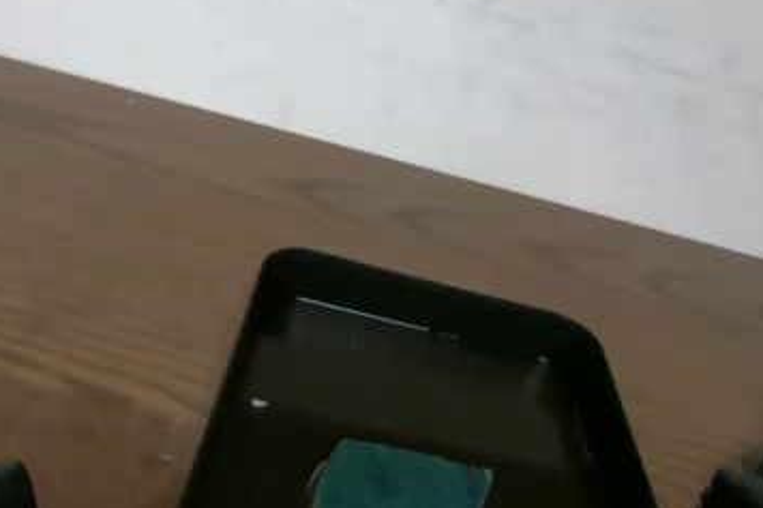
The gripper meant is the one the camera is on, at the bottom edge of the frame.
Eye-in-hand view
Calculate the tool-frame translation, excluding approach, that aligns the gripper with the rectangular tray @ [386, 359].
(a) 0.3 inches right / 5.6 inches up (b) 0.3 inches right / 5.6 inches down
(b)
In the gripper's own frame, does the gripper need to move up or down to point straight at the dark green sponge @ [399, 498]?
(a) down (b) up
(a)
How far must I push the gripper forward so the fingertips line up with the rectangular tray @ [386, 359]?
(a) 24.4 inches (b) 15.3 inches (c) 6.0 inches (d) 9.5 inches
(d)
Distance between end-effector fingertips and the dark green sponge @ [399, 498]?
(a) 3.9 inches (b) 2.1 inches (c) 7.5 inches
(c)
